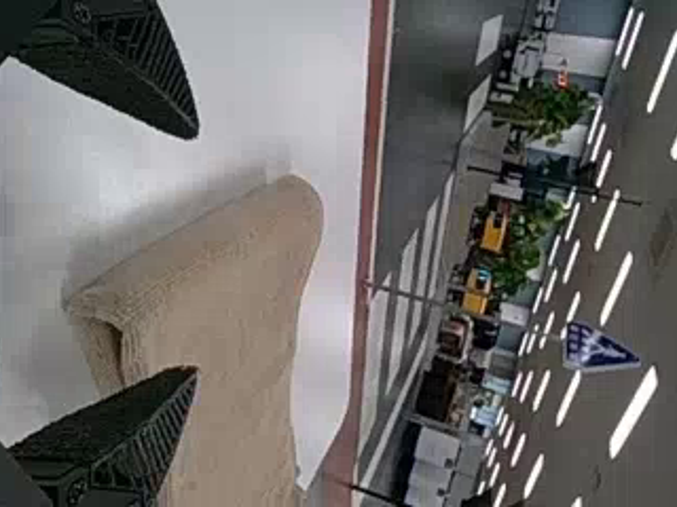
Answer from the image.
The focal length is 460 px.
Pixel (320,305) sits 0.5 m from the camera.
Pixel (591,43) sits 12.8 m from the camera.
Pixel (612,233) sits 7.7 m from the camera.
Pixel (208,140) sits 0.3 m from the camera.
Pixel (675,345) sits 4.1 m from the camera.
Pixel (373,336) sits 4.4 m from the camera.
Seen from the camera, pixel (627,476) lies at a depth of 4.5 m.
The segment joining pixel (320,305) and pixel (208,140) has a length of 0.3 m.
